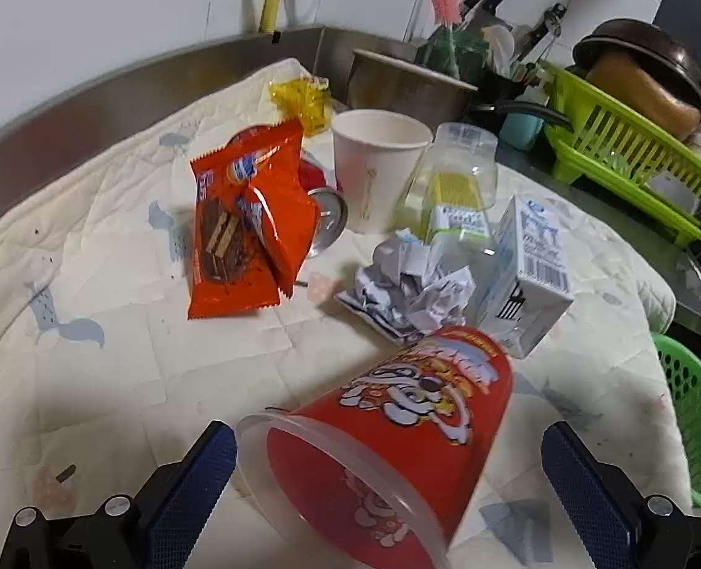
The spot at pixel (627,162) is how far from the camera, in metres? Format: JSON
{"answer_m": 0.493}
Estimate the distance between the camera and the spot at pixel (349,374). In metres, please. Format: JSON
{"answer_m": 0.207}
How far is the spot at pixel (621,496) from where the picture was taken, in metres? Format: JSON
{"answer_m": 0.060}
